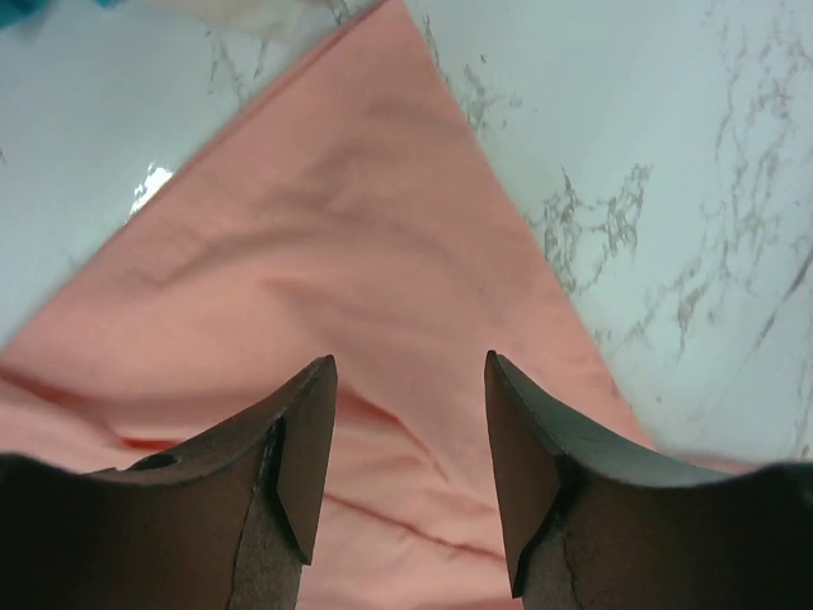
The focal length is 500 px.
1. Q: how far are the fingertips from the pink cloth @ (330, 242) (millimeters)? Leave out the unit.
103
